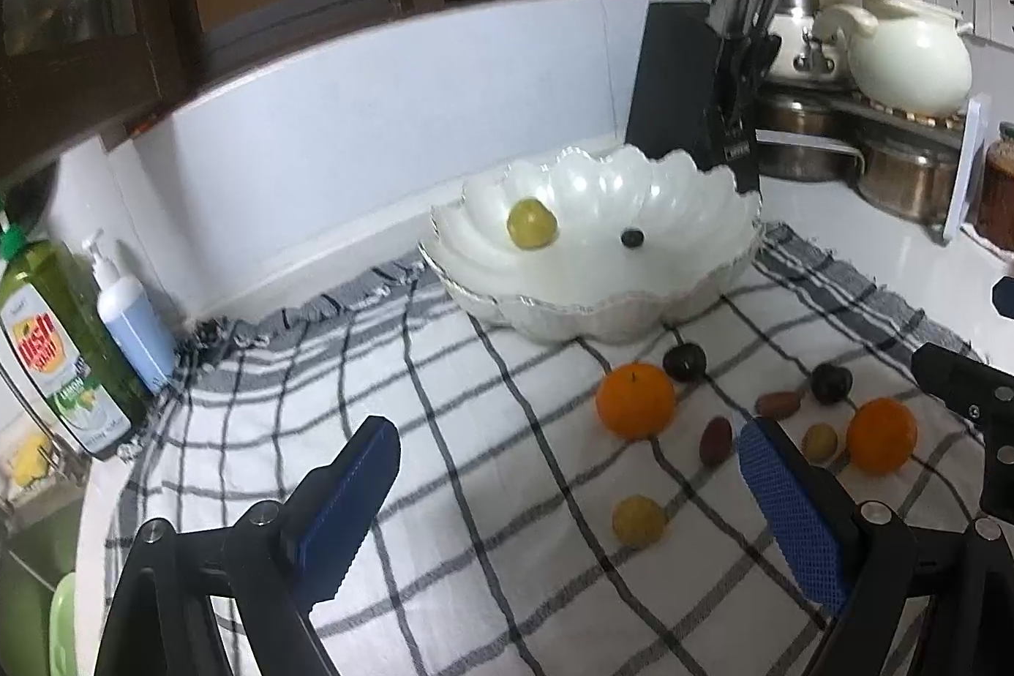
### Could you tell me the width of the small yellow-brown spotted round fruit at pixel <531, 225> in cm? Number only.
5.0

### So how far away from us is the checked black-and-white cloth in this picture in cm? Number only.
17.7

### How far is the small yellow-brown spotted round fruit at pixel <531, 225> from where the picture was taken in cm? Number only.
41.9

